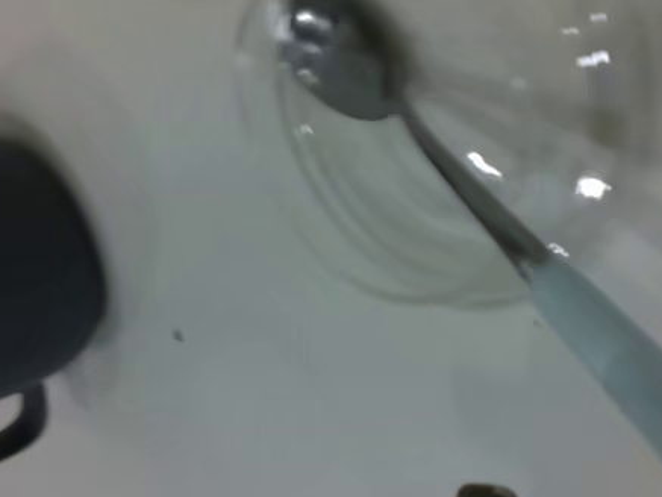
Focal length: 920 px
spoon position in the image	(521, 246)
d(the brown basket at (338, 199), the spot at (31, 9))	Brown basket not visible
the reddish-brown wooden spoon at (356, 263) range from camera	Not found
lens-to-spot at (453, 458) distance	23.0 centimeters
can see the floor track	False
